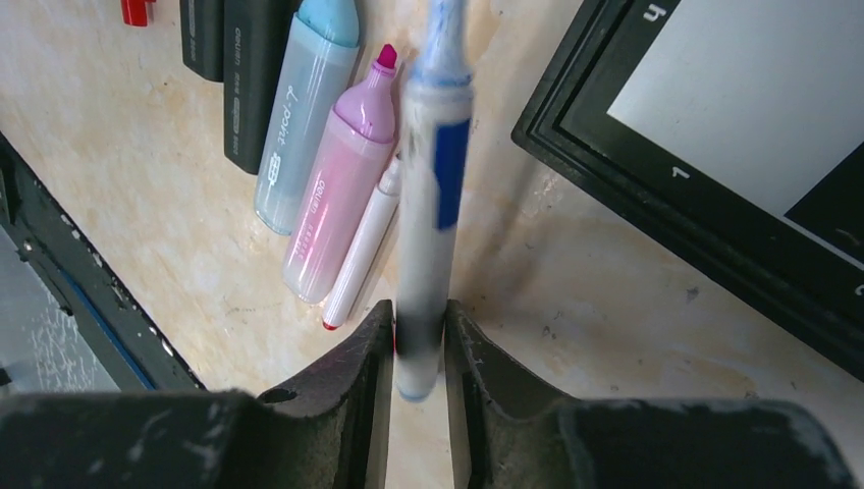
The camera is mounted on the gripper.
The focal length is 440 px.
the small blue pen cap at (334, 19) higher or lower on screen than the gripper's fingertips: Higher.
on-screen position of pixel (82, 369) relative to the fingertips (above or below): Below.
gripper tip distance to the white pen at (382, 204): 4 centimetres.
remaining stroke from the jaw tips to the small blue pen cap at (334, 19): 5 centimetres.
